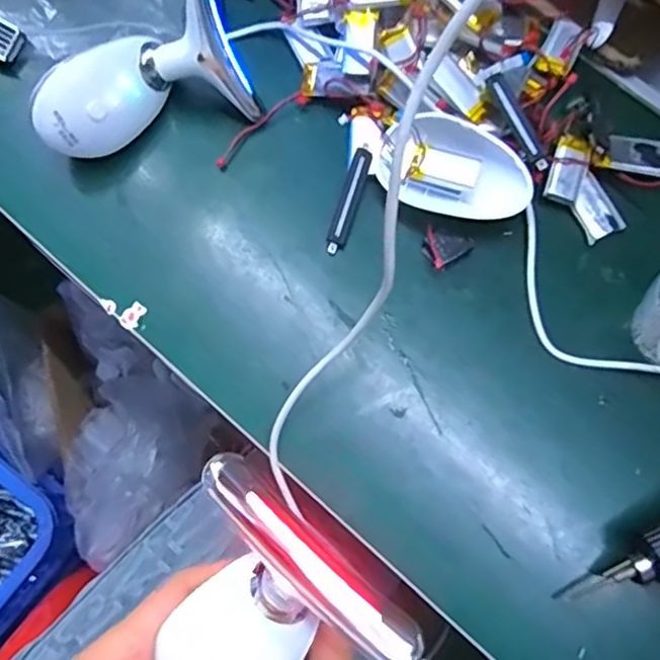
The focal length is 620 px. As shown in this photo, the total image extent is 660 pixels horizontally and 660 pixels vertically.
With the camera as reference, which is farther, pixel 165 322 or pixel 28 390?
pixel 28 390

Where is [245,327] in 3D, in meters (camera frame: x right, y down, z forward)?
(-0.046, -0.001, 0.338)

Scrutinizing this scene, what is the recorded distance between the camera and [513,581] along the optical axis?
1.021ft

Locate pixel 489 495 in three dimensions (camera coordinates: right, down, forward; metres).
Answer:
(0.082, 0.085, 0.321)

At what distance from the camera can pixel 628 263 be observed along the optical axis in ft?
1.150

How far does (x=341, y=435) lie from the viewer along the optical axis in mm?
331

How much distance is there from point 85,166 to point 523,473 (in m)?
0.306

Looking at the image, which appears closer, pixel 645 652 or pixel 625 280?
pixel 645 652

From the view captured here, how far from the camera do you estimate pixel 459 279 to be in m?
0.346

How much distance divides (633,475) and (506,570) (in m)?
0.083

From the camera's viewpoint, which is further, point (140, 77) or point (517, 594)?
point (140, 77)

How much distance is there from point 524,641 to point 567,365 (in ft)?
0.457

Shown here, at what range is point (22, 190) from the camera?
1.221ft

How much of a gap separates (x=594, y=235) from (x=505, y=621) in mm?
210

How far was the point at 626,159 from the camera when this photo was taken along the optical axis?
345mm

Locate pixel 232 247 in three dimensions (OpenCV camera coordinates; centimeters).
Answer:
(-5.6, -4.7, 35.5)

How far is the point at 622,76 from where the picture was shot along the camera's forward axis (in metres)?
0.371

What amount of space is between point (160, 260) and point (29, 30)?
0.166 m

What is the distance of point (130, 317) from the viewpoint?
0.342 m

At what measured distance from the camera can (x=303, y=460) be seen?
0.328m

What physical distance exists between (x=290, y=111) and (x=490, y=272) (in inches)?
5.92

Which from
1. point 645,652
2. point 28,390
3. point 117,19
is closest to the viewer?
point 645,652

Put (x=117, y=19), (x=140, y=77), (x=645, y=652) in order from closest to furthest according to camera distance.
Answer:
(x=645, y=652)
(x=140, y=77)
(x=117, y=19)
